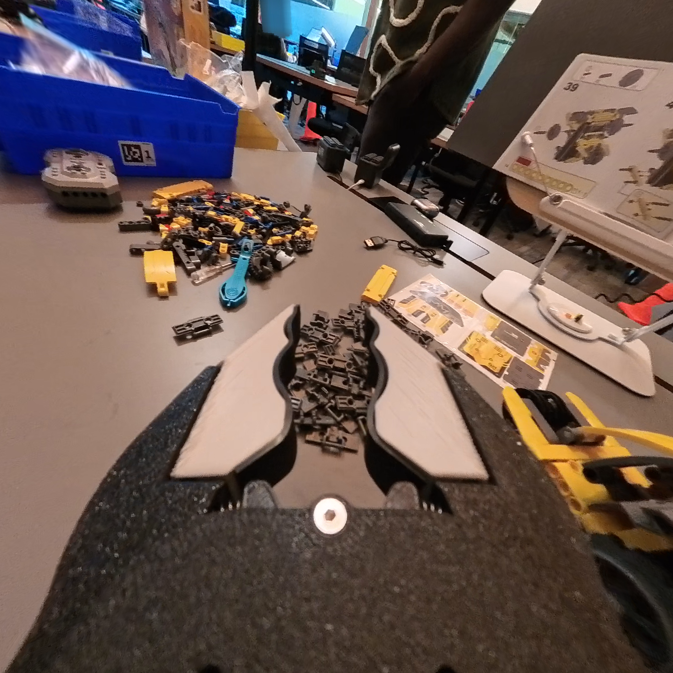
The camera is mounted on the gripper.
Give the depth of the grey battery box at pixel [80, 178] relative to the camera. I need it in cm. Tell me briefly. Roughly 30.1 cm.
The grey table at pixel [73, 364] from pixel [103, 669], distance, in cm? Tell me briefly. Estimated: 21.9 cm.
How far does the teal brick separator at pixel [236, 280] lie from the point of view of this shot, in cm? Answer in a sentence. The depth is 28.7 cm.
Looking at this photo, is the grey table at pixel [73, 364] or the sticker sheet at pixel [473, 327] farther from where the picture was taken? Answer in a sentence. The sticker sheet, it's more distant.
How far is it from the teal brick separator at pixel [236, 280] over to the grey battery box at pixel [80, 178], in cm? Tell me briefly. Just about 20.5 cm.
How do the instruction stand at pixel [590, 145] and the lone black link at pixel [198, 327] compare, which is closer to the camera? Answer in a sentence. The lone black link is nearer the lens.
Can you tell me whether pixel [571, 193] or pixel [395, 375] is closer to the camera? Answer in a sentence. It's pixel [395, 375].
